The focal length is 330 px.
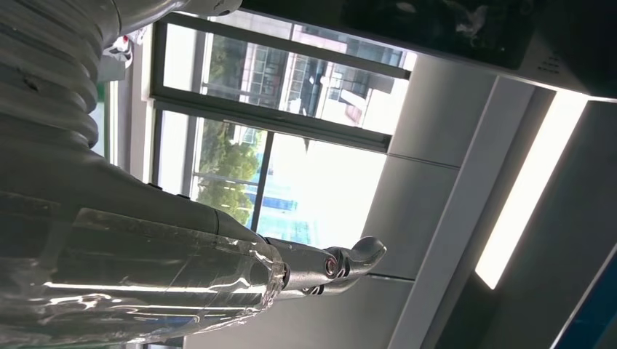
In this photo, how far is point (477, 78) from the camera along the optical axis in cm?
256.3

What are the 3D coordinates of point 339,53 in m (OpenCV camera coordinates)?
(0.239, -0.991, 2.679)

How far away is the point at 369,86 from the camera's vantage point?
2771mm

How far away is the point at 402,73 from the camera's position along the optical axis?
2.71 m

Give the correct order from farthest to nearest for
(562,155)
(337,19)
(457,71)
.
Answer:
(457,71) > (562,155) > (337,19)

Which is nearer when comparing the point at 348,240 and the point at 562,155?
the point at 562,155

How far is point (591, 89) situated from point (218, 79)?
8.770 feet

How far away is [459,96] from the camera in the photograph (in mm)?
2634

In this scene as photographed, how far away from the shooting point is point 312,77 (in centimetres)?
275.6

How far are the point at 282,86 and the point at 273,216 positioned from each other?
122.0 cm

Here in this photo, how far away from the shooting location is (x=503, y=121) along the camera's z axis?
2579 mm

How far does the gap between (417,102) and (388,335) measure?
2.38 m

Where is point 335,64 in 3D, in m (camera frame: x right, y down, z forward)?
(0.212, -0.913, 2.717)

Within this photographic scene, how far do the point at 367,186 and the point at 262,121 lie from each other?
1.12 metres

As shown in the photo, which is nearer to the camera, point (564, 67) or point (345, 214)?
point (564, 67)

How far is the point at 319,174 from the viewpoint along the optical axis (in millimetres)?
3005

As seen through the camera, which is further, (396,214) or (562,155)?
(396,214)

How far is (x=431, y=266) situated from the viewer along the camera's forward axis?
308.7cm

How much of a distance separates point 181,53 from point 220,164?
38.87 inches

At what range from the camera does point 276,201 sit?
310.5cm

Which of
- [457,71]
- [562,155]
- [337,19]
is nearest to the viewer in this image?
[337,19]

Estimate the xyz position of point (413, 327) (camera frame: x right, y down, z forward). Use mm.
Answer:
(1051, 1570, 3299)

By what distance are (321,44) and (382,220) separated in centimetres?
165.8
